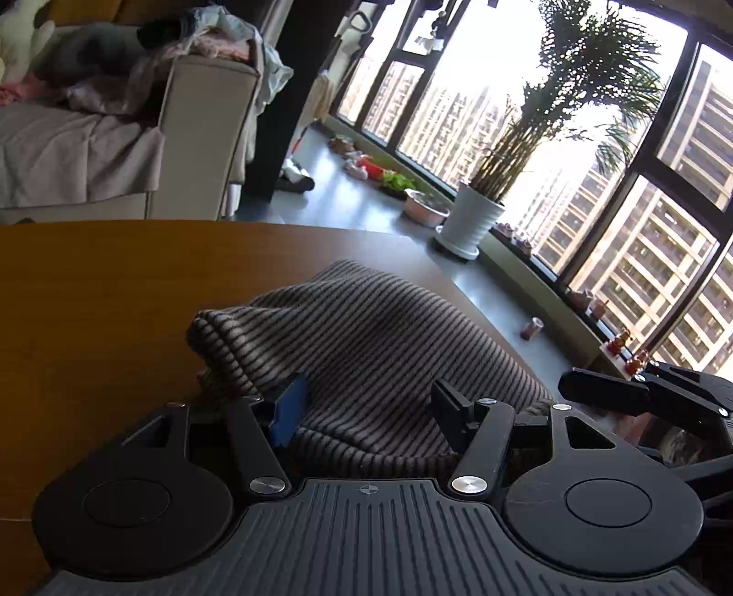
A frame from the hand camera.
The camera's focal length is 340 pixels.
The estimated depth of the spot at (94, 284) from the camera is 0.19m.
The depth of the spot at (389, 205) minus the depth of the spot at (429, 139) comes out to -0.35m.
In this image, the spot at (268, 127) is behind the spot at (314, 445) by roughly 1.16m.
